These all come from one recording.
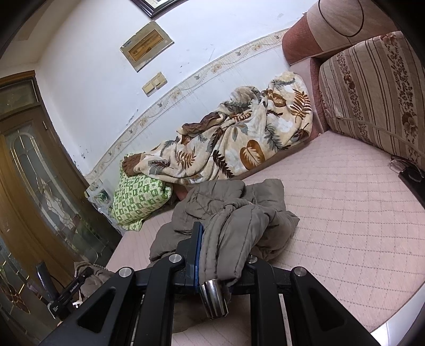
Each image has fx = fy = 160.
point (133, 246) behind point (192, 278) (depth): 702 millimeters
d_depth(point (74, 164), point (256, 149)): 442 millimeters
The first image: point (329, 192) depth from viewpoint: 352 millimeters
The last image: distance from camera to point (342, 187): 331 millimeters
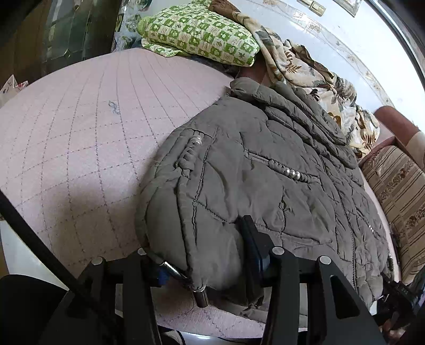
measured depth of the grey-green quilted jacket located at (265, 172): 163 millimeters
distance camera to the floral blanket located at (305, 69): 541 millimeters
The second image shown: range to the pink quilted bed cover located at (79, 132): 139 millimeters
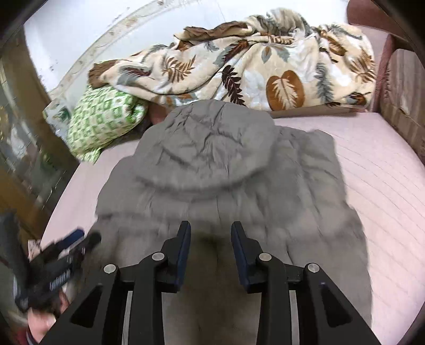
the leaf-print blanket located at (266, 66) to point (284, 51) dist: 86 millimeters
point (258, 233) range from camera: 191 millimeters
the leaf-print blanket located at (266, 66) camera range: 343 millimeters
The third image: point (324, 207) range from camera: 169 millimeters
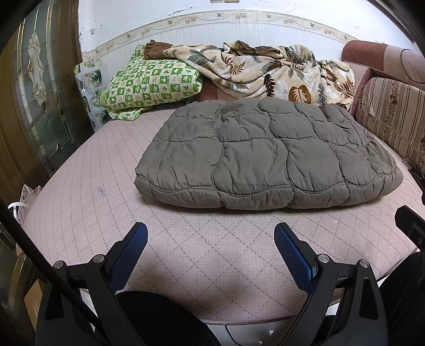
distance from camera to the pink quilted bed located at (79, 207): 267 millimeters
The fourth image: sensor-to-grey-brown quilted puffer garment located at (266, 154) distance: 216 millimeters
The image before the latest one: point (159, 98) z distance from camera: 419 millimeters
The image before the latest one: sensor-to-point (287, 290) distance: 51 millimeters
